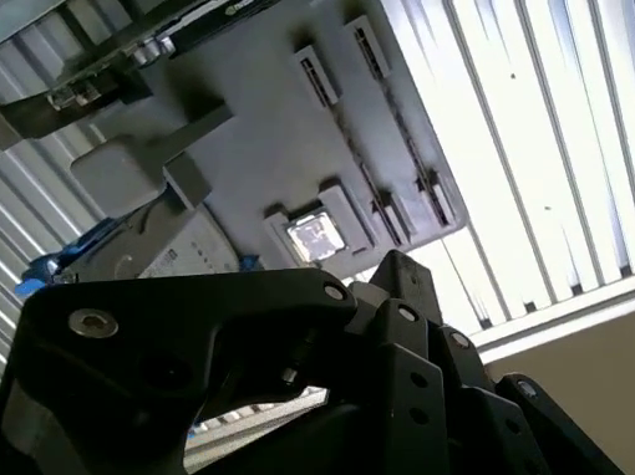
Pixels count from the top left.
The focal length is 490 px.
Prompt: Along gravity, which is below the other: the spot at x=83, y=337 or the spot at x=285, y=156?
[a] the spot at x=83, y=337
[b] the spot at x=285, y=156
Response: [b] the spot at x=285, y=156

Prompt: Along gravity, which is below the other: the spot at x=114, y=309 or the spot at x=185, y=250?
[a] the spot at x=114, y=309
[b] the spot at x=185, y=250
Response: [b] the spot at x=185, y=250

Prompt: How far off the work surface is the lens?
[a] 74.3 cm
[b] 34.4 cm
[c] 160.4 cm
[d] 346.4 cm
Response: [b] 34.4 cm

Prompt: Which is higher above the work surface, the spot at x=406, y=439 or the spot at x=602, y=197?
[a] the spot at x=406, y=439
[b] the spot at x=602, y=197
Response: [a] the spot at x=406, y=439

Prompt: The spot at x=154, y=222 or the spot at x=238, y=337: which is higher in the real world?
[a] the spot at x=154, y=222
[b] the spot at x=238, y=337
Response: [b] the spot at x=238, y=337

